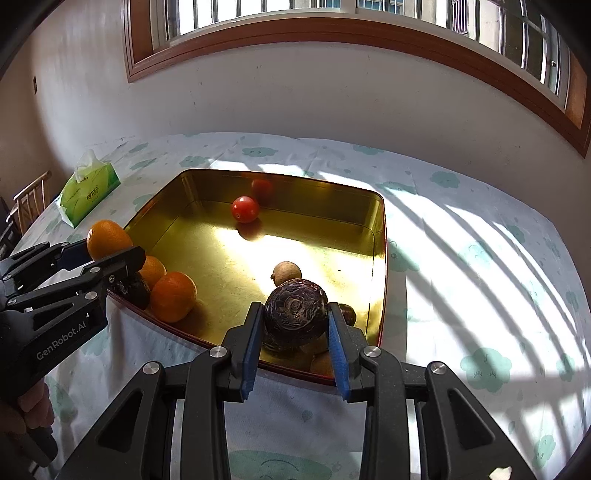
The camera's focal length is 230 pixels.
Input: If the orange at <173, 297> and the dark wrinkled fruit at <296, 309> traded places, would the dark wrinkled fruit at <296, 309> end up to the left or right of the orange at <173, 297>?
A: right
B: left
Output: B: left
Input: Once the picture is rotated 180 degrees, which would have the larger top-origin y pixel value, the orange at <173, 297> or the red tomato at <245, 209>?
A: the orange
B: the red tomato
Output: B: the red tomato
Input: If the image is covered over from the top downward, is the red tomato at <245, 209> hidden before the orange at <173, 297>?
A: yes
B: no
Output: A: yes
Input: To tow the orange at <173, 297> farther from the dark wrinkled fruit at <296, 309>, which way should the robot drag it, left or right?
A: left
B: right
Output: A: left
